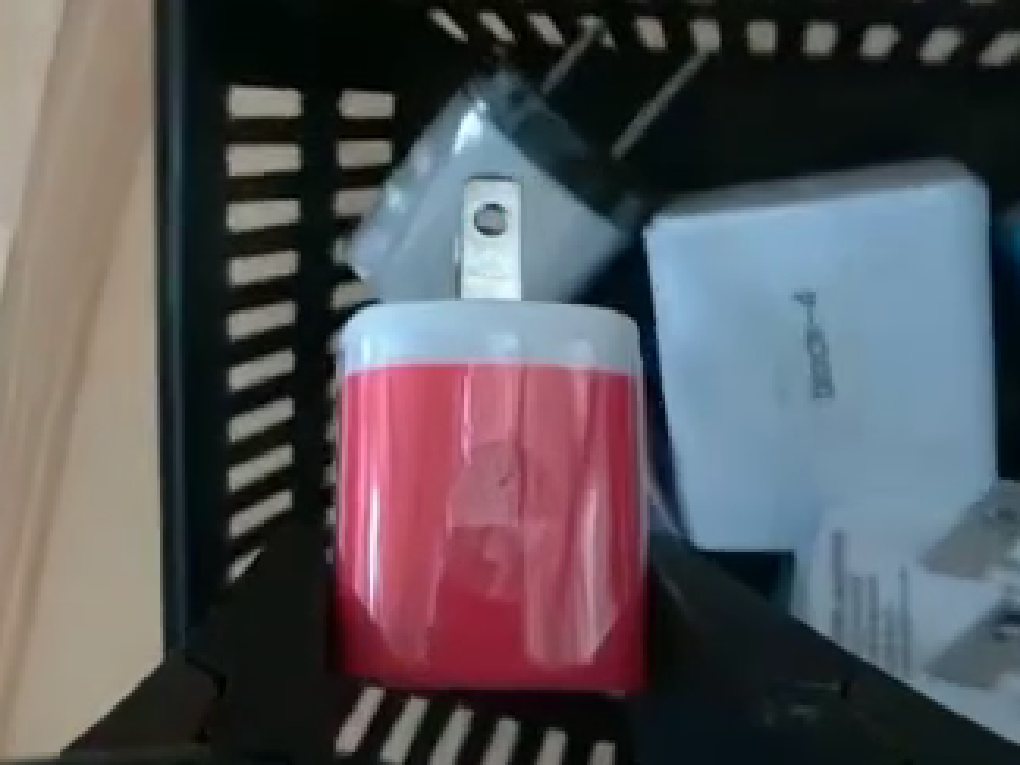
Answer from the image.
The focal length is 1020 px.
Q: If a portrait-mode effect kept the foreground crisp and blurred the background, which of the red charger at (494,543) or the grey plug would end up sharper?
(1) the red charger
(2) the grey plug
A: (1) the red charger
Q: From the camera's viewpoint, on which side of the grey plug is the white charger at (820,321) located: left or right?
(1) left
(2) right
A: (2) right
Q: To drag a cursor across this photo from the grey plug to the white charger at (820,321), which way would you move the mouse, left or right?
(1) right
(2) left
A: (1) right
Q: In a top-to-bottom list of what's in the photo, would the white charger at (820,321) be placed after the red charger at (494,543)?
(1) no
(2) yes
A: (1) no
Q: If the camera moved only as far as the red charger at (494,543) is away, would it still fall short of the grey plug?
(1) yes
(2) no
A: (1) yes
